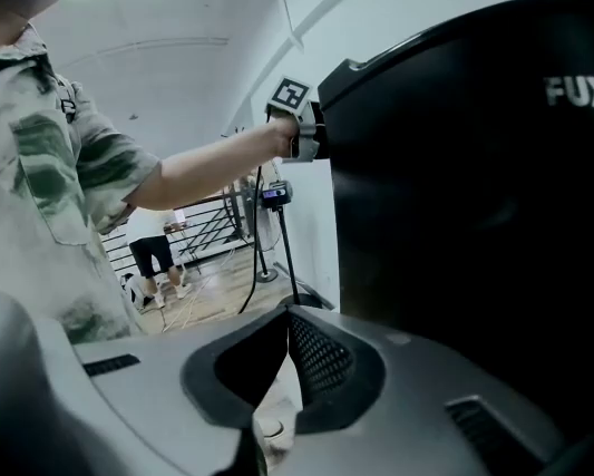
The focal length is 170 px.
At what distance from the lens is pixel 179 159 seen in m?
0.264

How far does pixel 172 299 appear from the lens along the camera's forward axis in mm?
1765

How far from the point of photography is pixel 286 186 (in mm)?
1032

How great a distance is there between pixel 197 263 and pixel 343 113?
310.0 centimetres

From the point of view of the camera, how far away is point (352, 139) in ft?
0.430

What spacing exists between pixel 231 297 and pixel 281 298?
0.592m

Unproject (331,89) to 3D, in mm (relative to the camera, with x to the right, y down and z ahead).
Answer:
(34, -140, 125)

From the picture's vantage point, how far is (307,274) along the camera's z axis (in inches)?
63.01

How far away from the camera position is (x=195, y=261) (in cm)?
264.9

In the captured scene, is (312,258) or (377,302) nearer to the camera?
(377,302)

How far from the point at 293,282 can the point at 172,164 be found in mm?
1241

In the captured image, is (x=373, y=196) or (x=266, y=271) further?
(x=266, y=271)

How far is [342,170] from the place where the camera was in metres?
0.156

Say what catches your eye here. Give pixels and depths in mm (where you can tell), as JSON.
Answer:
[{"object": "fridge door", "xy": [487, 238]}, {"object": "person", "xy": [158, 250], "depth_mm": 1654}]

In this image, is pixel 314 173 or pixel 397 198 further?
pixel 314 173

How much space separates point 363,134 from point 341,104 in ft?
0.128

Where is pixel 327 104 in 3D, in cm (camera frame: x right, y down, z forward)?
(3.1, -13.3, 13.9)

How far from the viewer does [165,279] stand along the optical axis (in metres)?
2.011
